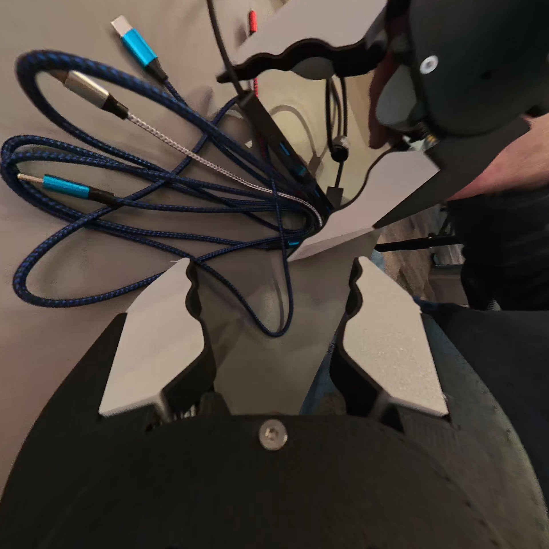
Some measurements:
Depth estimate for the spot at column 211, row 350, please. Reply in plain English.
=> Looking through the camera, the spot at column 211, row 350 is about 3.0 inches away.
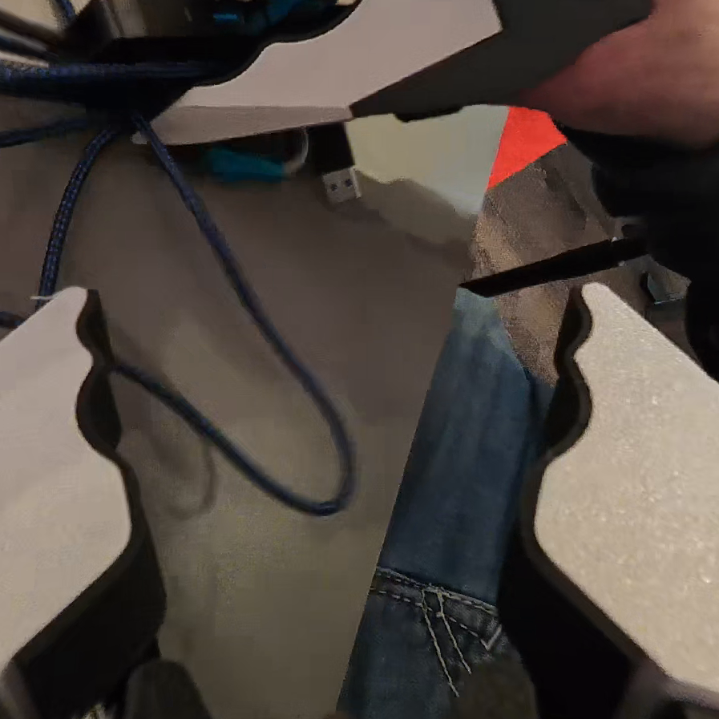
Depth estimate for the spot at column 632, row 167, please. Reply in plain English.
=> Looking through the camera, the spot at column 632, row 167 is about 10.6 inches away.
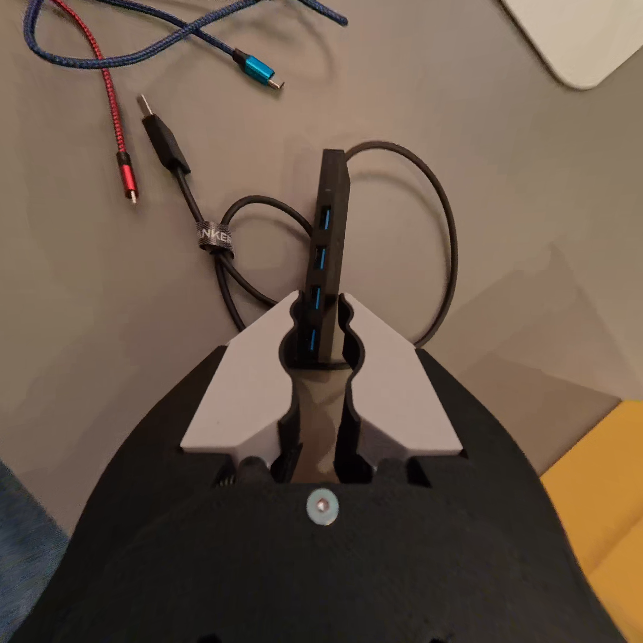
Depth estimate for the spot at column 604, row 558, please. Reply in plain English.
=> Looking through the camera, the spot at column 604, row 558 is about 4.7 inches away.
